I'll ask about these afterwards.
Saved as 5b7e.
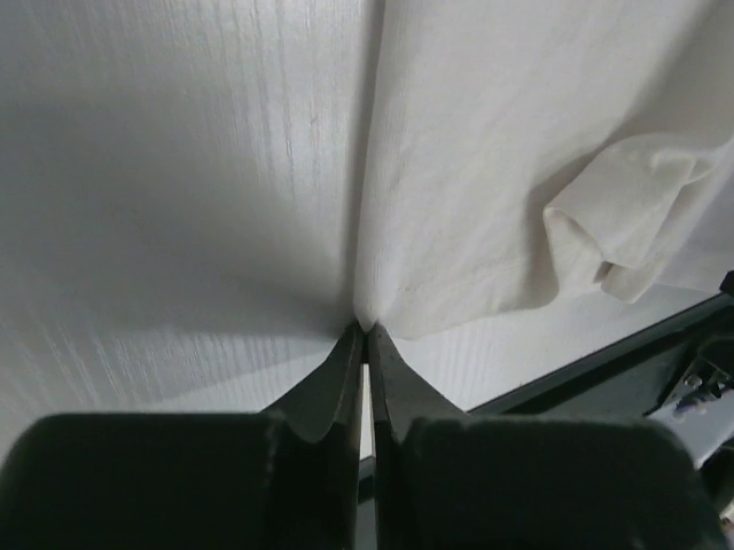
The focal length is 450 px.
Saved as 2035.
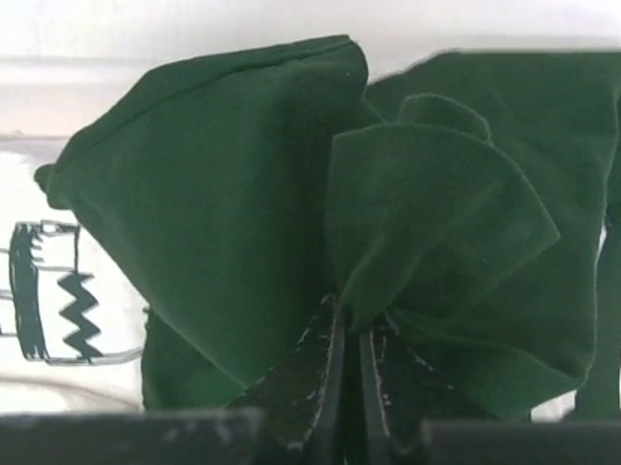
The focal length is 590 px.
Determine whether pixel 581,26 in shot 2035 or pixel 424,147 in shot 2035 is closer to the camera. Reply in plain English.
It's pixel 424,147 in shot 2035.

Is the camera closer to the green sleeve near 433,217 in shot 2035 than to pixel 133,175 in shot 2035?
yep

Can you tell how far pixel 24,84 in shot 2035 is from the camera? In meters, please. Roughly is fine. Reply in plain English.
Approximately 0.32 m.

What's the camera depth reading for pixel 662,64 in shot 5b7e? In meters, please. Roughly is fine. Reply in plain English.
Its depth is about 0.14 m.

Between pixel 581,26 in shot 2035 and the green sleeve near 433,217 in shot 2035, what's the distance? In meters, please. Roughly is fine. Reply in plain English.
About 0.20 m, straight-line.

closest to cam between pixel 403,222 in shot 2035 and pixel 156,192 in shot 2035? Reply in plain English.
Pixel 403,222 in shot 2035 is closer to the camera.

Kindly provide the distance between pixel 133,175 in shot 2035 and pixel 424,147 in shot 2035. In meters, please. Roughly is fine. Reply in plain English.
The distance is about 0.10 m.

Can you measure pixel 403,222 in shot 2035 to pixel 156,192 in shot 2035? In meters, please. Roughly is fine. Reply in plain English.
Somewhere around 0.09 m.

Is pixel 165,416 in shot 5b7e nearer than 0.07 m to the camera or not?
yep

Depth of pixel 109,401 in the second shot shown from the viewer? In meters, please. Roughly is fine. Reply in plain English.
It's about 0.34 m away.

